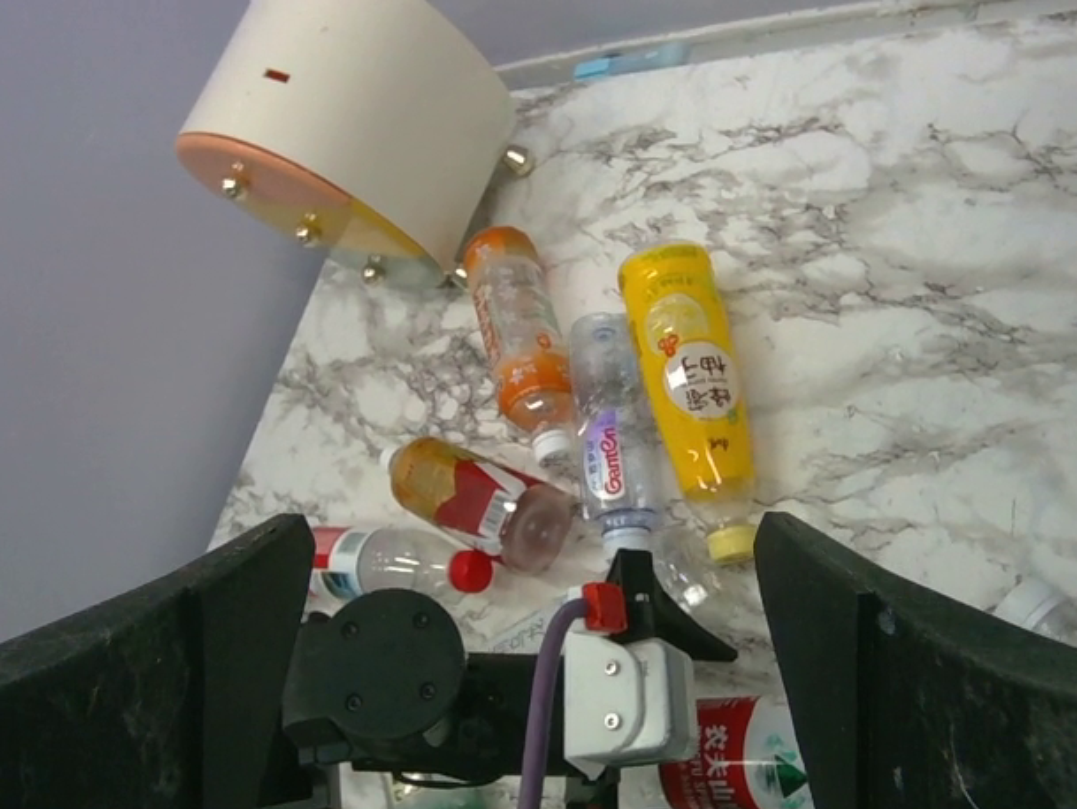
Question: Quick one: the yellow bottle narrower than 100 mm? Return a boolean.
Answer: True

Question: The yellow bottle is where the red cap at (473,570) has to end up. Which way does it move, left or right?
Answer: Right.

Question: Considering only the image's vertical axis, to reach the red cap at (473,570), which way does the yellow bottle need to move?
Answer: Down.

